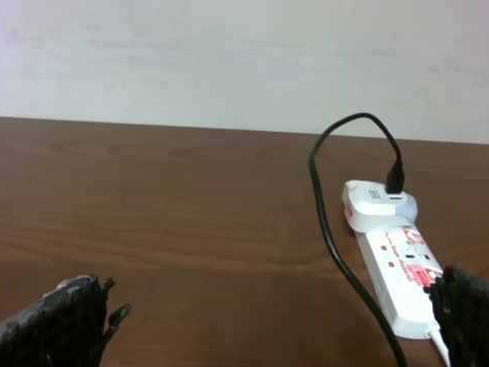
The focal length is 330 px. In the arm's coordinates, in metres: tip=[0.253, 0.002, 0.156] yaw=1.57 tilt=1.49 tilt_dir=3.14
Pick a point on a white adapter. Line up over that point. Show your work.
White adapter: at (373, 199)
Spot straight below the gripper: below the picture
Error right in the picture ≈ 0.118 m
Error up in the picture ≈ 0.228 m
Picture right, in the arm's axes = (cos(yaw), sin(yaw)) = (cos(1.57), sin(1.57)) = (0.001, 1.000)
Picture up, in the arm's axes = (-sin(yaw), cos(yaw)) = (-1.000, 0.001)
Move = error right × picture right + error up × picture up = 0.118 × (0.001, 1.000) + 0.228 × (-1.000, 0.001) = (-0.228, 0.118) m
Goal = tip + move = (0.253, 0.002) + (-0.228, 0.118) = (0.025, 0.120) m
Distance to move = √((-0.228)² + 0.118²) = 0.257 m
Already lined up (within 0.02 m)? 0.257 ≥ 0.02, so no
